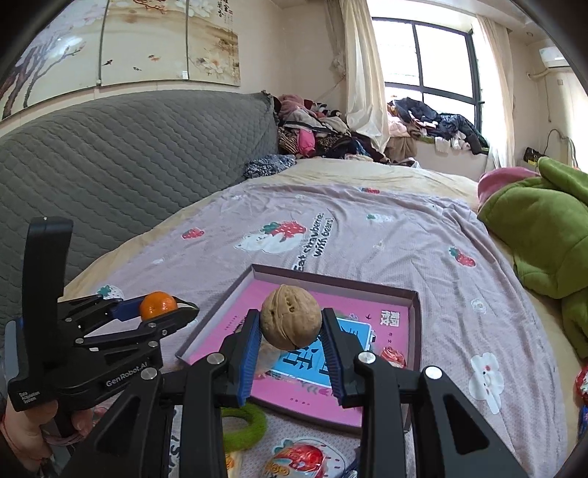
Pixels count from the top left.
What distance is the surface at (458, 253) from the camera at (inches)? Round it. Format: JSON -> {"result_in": 16}
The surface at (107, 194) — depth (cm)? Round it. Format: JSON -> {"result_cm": 56}
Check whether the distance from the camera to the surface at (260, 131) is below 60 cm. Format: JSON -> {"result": false}
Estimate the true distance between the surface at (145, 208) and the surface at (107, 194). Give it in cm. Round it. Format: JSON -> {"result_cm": 18}
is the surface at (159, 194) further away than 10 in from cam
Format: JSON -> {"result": true}
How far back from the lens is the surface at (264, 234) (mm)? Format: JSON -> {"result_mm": 570}
